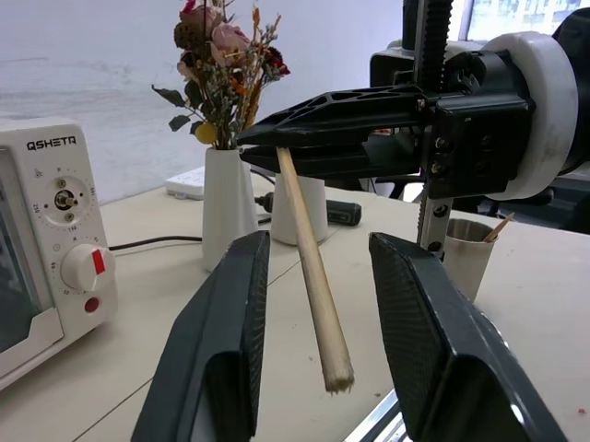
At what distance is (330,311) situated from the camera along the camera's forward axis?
7.0cm

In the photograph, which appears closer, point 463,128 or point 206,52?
point 463,128

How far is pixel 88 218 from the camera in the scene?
0.290 metres

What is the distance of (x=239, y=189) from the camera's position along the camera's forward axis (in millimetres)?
410

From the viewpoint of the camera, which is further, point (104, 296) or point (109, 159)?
point (109, 159)

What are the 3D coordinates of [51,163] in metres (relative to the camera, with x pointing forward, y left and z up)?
(0.254, 0.170, 0.044)

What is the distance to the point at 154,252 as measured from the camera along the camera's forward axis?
504 millimetres

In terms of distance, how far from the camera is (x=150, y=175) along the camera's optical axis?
2.411 ft

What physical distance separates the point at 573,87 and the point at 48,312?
337 mm

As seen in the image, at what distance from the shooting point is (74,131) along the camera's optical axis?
0.875 feet

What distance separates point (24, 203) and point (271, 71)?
0.785ft

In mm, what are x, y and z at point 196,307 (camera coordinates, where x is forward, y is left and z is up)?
(69, 18, -16)

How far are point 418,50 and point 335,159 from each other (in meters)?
0.053

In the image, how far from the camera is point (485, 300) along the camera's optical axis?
1.291 feet

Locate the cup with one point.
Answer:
[465,254]

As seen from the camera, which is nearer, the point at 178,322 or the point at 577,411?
the point at 178,322

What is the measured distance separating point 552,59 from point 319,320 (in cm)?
12.6

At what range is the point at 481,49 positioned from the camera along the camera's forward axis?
145mm
